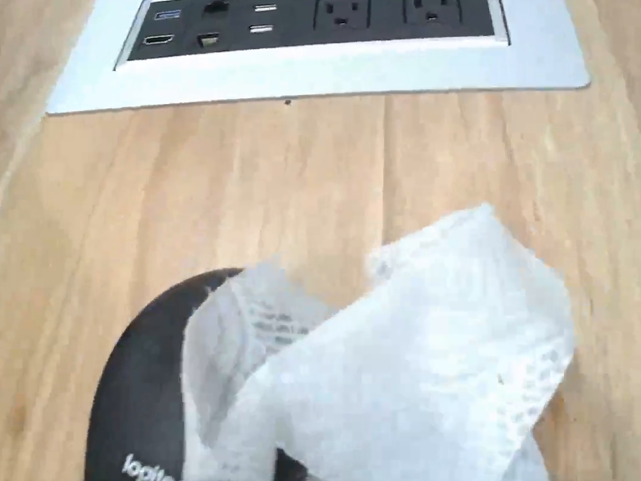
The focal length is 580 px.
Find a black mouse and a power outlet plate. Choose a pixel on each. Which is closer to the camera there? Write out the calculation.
Black mouse: pixel (133, 456), depth: about 14.1 cm
Power outlet plate: pixel (507, 33), depth: about 25.2 cm
Compare the depths: 14.1 < 25.2
Closer: black mouse
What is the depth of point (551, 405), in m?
0.167
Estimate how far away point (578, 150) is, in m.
0.212
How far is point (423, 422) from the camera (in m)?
0.142
